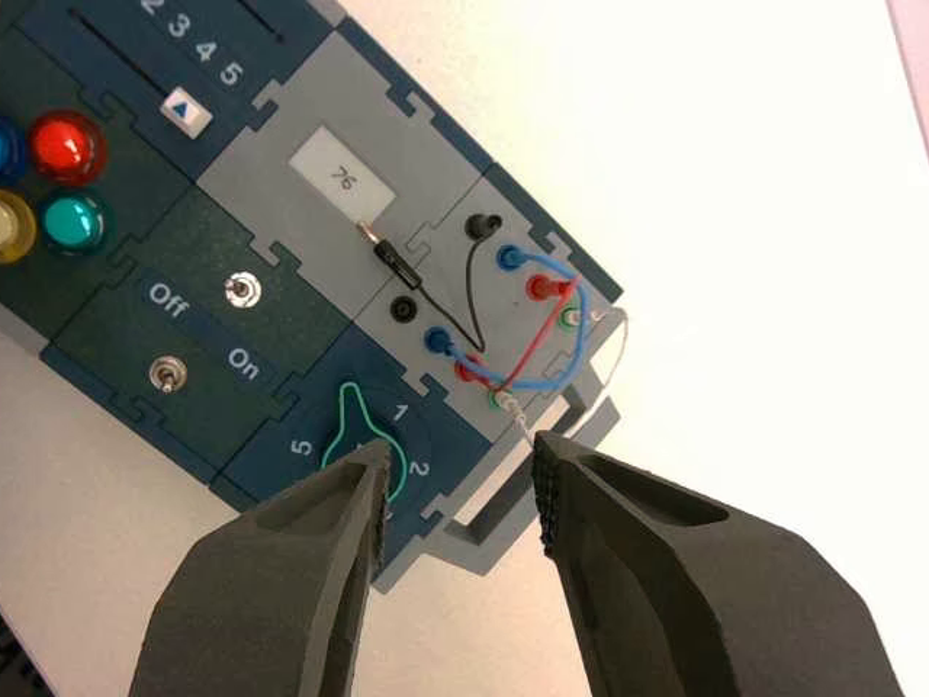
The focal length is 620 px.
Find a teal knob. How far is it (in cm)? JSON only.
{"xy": [74, 221], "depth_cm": 27.2}
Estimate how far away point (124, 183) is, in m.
0.283
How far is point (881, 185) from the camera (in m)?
0.451
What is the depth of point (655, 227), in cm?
42.3
